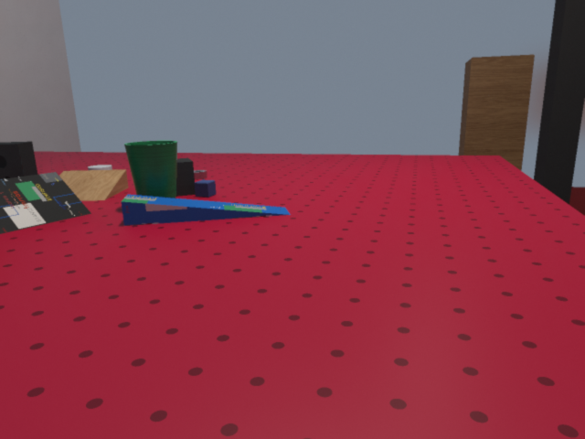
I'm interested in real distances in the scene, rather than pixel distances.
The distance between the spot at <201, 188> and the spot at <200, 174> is 17 centimetres.
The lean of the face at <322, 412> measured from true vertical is 90 degrees.
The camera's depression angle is 15 degrees.
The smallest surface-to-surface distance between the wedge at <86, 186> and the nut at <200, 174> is 12 centimetres.
